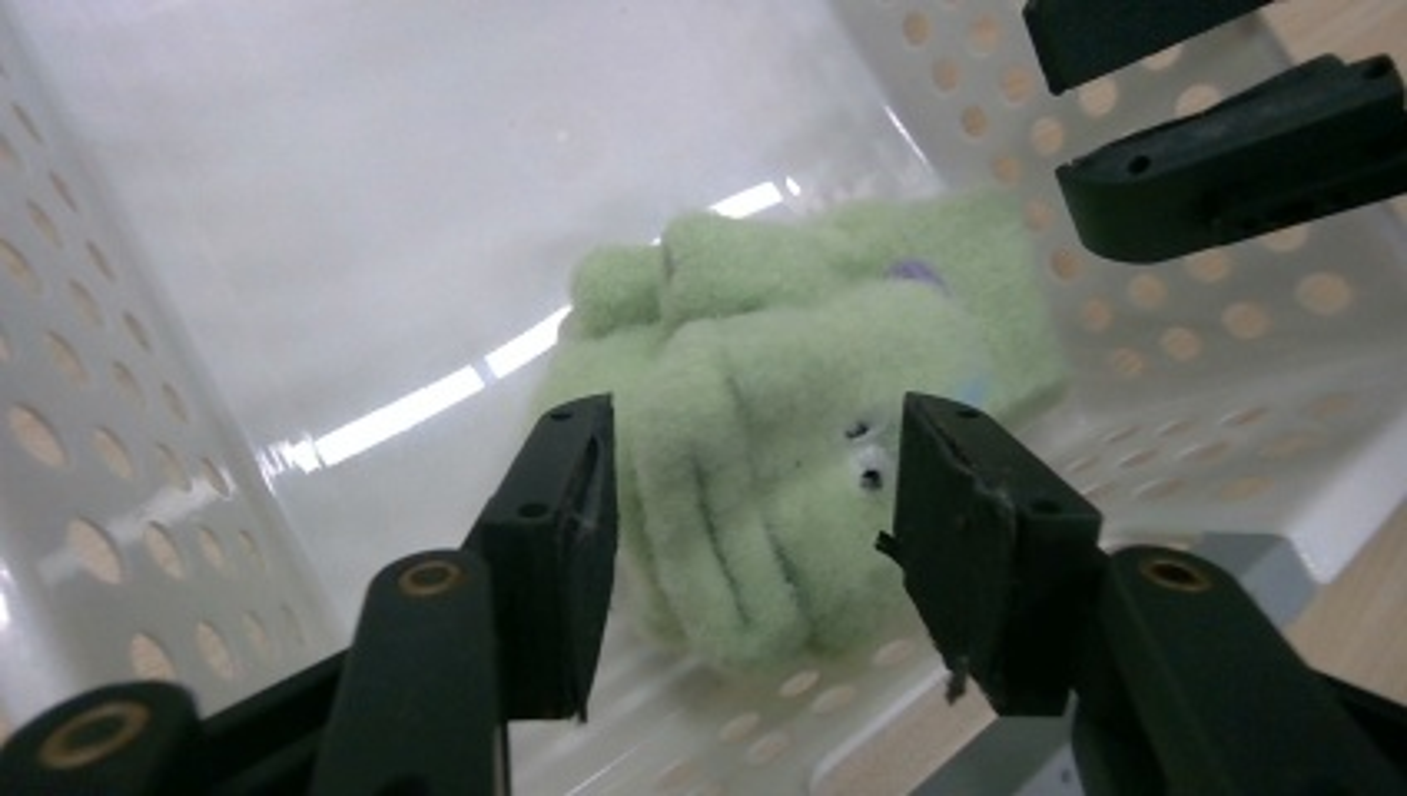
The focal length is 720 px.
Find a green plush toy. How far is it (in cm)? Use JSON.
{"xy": [758, 330], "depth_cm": 13.0}
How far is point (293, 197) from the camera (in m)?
0.16
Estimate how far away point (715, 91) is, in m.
0.20
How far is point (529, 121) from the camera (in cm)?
18.2
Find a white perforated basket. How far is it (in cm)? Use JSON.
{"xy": [320, 180], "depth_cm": 16.6}
